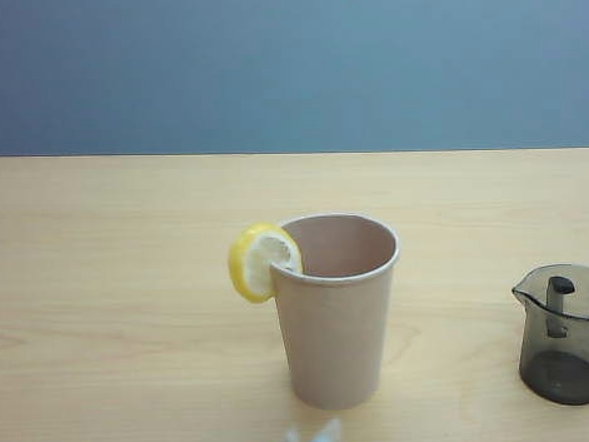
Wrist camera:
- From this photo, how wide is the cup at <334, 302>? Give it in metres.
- Approx. 0.059 m
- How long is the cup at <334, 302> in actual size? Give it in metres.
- Approx. 0.110 m
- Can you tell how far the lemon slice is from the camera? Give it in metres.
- Approx. 0.286 m
